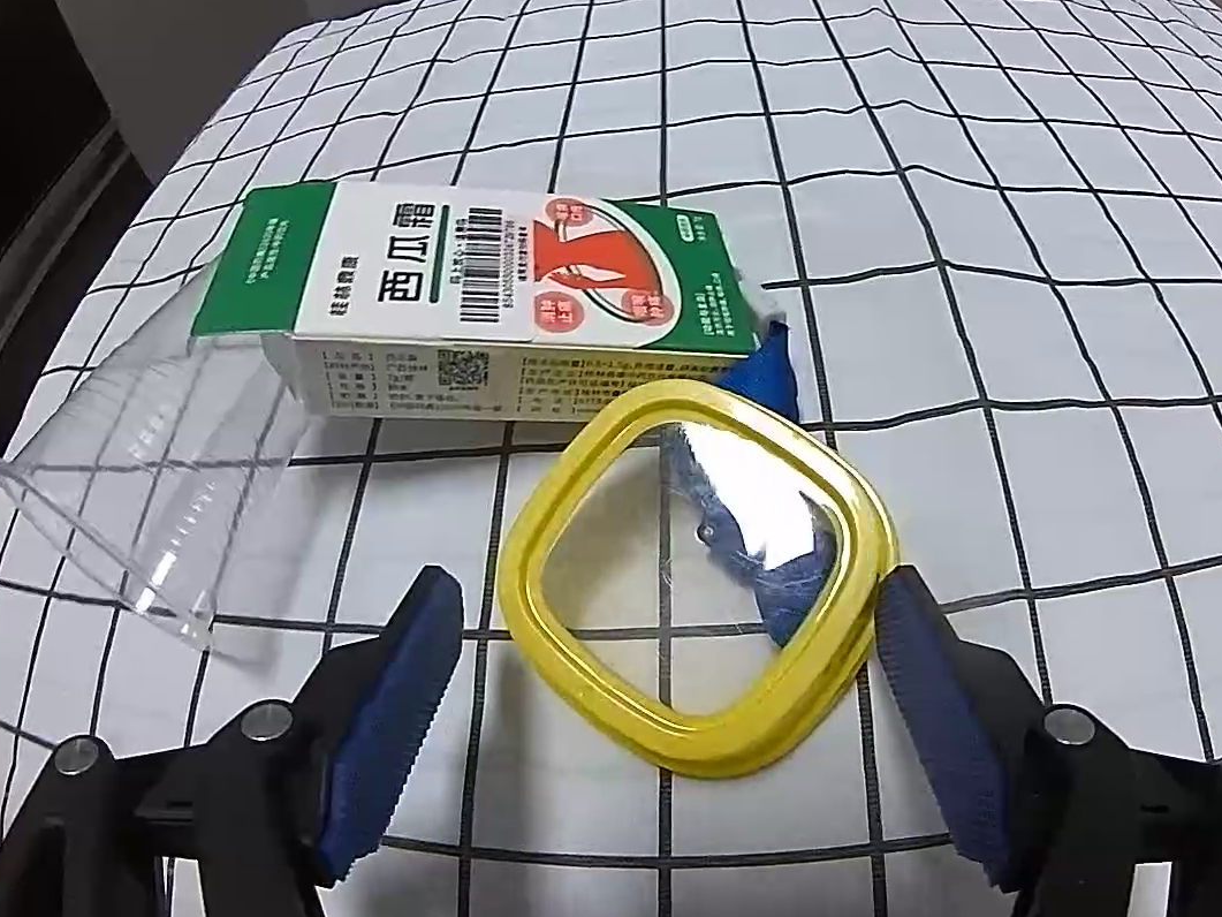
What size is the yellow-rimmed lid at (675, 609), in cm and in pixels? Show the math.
Physical span ≈ 6.3 cm
Endpoints: (595, 726), (800, 429)
Span in the image = √((800 - 595)² + (726 - 429)²) = 361 px
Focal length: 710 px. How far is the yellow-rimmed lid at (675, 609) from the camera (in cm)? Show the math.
Depth = focal length · physical span / span in the image = 710 · 6.3 / 361 = 12.4 cm
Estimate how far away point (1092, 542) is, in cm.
13.8
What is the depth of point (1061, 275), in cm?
18.7
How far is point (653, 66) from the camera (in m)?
0.281
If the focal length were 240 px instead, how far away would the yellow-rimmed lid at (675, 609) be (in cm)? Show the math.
Depth = focal length · physical span / span in the image = 240 · 6.3 / 361 = 4.2 cm
